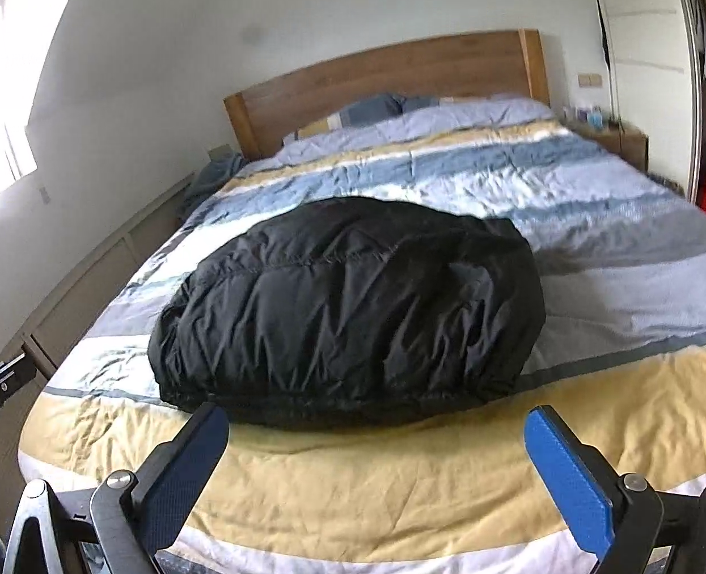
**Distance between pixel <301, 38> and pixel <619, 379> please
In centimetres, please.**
Approximately 207.7 centimetres.

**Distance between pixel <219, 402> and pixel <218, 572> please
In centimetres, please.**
Approximately 20.7 centimetres.

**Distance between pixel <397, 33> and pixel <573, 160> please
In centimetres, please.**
Approximately 126.8 centimetres.

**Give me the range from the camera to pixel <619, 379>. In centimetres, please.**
Approximately 30.6 centimetres.

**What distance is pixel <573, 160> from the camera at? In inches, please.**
Approximately 34.1 inches.

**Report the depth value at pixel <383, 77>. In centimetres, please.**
Approximately 164.7 centimetres.

